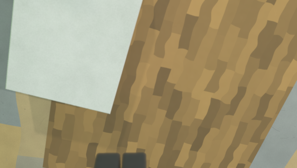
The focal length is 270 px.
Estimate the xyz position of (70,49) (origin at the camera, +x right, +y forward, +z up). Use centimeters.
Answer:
(-5.5, 18.9, 2.4)

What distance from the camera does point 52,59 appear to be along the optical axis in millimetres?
191

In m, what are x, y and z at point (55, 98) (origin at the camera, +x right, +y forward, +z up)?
(-0.072, 0.205, -0.012)

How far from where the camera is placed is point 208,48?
23.1 cm

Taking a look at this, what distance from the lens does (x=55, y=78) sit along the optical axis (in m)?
0.198

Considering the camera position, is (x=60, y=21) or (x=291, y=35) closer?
(x=60, y=21)

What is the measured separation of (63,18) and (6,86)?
70mm

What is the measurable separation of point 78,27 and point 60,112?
0.103 meters

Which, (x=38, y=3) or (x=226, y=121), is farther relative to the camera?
(x=226, y=121)

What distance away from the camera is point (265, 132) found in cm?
27.1

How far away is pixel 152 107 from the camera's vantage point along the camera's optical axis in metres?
0.254

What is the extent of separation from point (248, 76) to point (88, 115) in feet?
0.508

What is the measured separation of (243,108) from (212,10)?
0.334 feet

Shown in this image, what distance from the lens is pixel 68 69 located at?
0.640ft

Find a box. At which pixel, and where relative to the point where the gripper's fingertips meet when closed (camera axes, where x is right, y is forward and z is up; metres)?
(70,49), offset (-0.045, 0.088, 0.054)

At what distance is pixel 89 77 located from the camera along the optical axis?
7.81 inches

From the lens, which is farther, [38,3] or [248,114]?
[248,114]

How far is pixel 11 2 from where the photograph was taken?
0.209 meters
